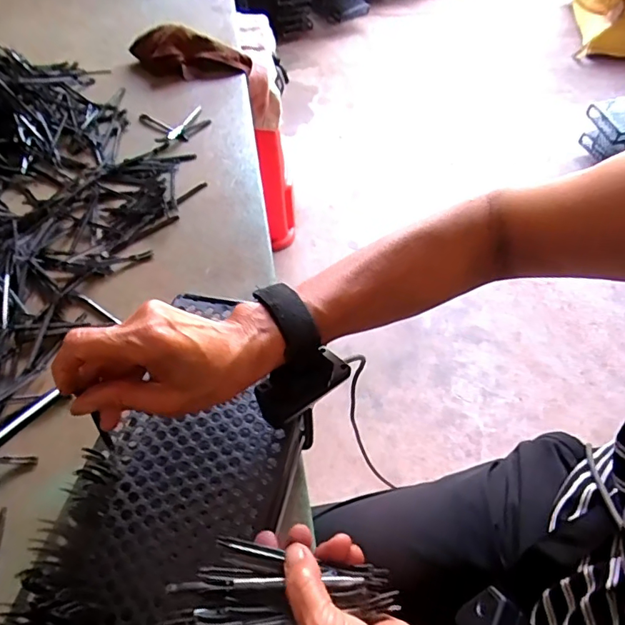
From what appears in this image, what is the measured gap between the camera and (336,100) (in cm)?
162.6

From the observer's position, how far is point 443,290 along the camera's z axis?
0.376 meters

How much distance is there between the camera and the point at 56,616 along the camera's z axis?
285 millimetres

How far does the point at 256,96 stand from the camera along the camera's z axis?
1.013 metres

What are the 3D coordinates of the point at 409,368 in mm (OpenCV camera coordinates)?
(223, 128, 1151)

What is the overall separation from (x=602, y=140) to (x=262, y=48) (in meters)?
1.091

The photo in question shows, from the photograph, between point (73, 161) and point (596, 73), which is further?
point (596, 73)

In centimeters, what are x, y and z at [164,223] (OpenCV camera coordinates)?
(-18.0, -10.8, 61.0)

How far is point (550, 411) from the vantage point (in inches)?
43.10

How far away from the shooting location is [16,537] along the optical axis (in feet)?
1.363

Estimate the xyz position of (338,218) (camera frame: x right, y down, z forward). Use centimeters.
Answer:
(7.0, -25.2, 135.0)

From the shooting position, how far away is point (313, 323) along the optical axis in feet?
1.112

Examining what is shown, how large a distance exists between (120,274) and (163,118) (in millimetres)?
281

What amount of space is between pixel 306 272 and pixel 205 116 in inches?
25.14

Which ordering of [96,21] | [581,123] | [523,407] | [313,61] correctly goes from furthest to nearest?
[313,61] → [581,123] → [523,407] → [96,21]

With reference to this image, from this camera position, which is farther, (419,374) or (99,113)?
(419,374)

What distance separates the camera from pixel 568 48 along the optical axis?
183.0cm

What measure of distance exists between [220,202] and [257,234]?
0.271 feet

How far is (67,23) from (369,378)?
0.897 meters

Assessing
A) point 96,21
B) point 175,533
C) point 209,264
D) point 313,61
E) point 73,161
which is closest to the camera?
point 175,533

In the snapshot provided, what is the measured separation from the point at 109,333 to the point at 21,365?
29.8cm

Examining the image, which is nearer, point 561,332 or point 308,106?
point 561,332

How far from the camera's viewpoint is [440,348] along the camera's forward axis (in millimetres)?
1175
